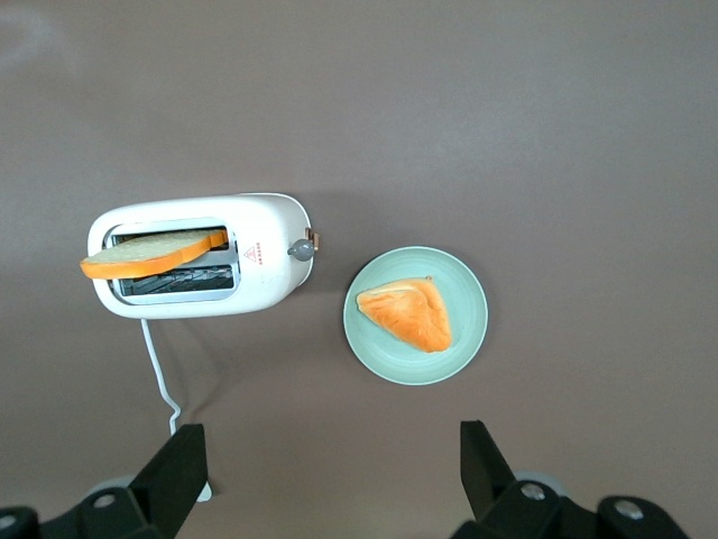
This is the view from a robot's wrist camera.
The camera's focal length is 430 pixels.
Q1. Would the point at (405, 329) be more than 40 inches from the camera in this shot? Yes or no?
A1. no

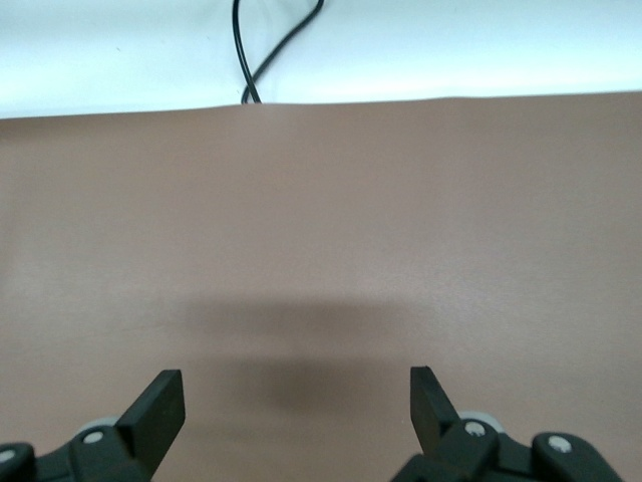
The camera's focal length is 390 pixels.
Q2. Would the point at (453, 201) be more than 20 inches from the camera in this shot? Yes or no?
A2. no

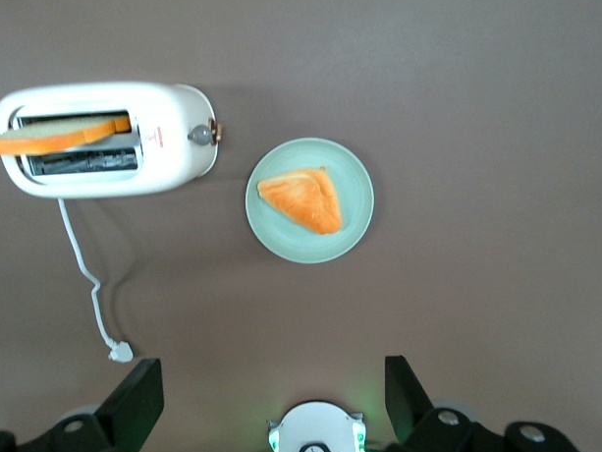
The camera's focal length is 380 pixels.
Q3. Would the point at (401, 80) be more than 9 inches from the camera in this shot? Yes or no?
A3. yes

